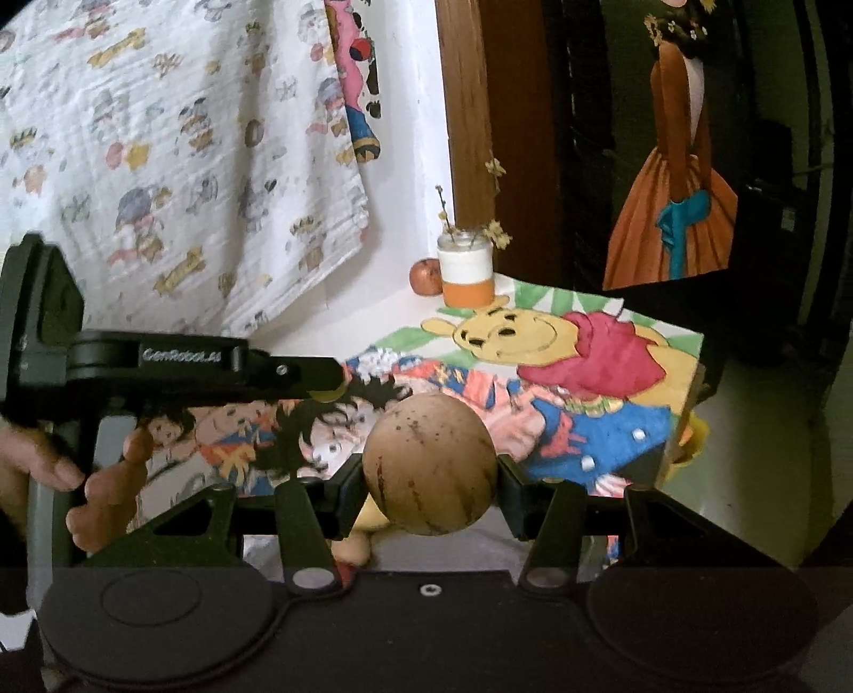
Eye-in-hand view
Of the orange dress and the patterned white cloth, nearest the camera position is the patterned white cloth.
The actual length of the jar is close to 4.6 in.
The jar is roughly 3.0 in across.
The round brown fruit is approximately 1.7 in in width.
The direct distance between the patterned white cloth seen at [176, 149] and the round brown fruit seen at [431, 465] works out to 16.9 in.
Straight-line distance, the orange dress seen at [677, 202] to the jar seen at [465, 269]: 26.2 in.
